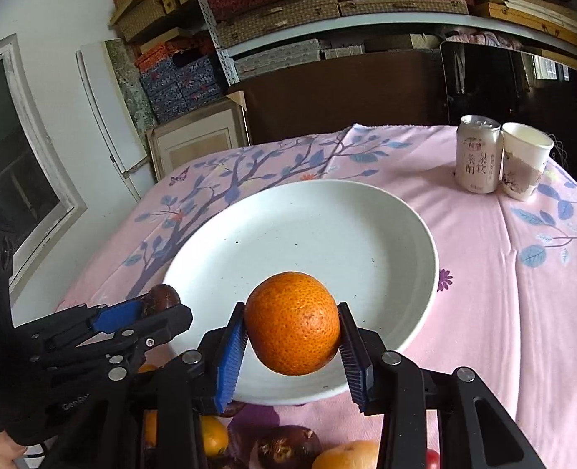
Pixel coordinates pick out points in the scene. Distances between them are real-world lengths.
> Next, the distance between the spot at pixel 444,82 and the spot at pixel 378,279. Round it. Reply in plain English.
The distance separating the spot at pixel 444,82 and the spot at pixel 378,279 is roughly 98 cm.
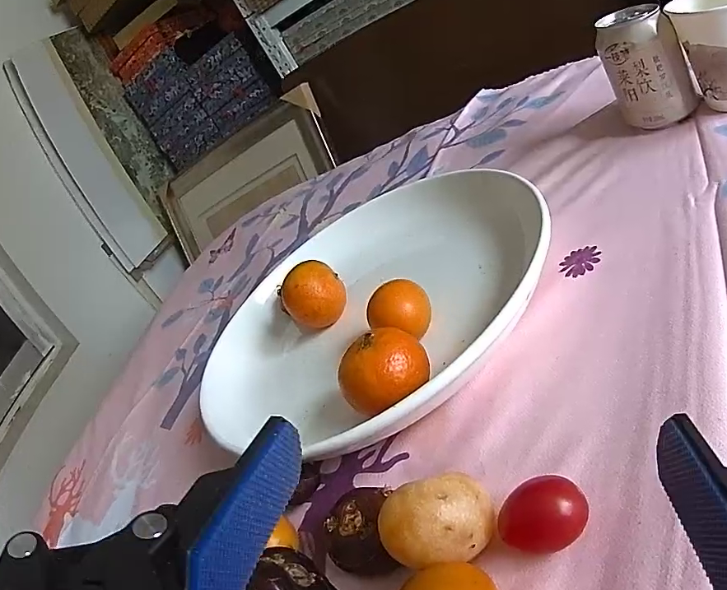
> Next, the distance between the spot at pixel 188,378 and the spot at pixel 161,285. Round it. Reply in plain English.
The distance separating the spot at pixel 188,378 and the spot at pixel 161,285 is roughly 123 cm.
